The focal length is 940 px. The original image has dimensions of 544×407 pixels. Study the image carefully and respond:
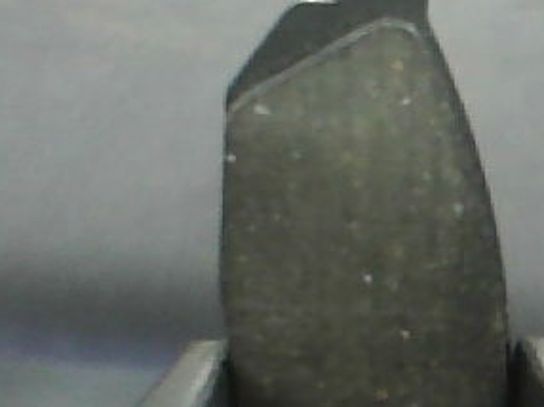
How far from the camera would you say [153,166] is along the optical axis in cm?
63.1

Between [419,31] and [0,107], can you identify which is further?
[0,107]

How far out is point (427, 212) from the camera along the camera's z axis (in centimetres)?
11.6

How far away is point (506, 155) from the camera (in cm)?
60.0

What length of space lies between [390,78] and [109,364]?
1.553ft

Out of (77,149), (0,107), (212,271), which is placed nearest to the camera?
(212,271)

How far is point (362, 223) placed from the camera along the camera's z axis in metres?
0.117

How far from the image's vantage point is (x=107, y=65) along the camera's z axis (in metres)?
0.749

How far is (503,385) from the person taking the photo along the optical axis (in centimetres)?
12.0

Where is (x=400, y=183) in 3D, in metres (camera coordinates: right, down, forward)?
(0.016, -0.002, 0.116)

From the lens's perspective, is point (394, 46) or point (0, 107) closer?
point (394, 46)

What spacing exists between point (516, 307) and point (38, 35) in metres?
0.506

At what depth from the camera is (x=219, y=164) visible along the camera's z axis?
0.626 meters

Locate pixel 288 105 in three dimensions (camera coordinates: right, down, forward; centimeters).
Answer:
(0.2, -1.2, 11.8)

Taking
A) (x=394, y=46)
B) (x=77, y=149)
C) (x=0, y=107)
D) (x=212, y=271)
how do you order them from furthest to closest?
(x=0, y=107) > (x=77, y=149) > (x=212, y=271) > (x=394, y=46)

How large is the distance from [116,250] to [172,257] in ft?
0.116

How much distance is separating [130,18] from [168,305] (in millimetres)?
353

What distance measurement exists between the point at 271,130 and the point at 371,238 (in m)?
0.019

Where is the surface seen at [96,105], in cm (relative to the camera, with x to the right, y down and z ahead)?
(-12.7, -7.2, 70.2)

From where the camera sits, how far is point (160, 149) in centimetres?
64.6

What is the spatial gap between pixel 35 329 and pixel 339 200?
482mm

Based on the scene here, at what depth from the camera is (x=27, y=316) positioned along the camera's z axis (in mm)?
571

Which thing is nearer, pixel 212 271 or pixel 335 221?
pixel 335 221
